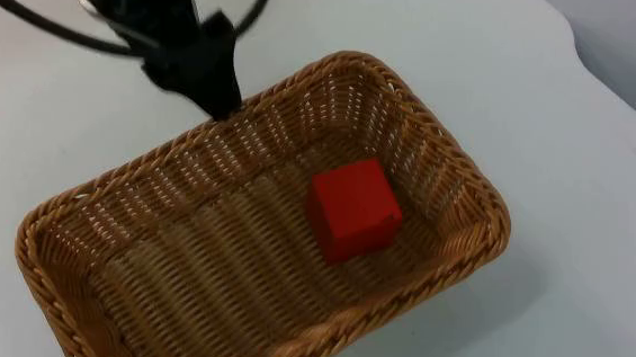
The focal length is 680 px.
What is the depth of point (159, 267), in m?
0.510
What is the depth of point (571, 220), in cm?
54.1
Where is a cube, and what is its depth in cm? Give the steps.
Position in the image: (356, 207)
Edges: (339, 166), (367, 252)
Size in the image = √((367 - 339)² + (252 - 166)²) = 90 px
Real size ≈ 6.7 cm
Depth = focal length · real size / size in the image = 680 · 6.7 / 90 = 50.6 cm
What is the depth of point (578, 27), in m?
0.623
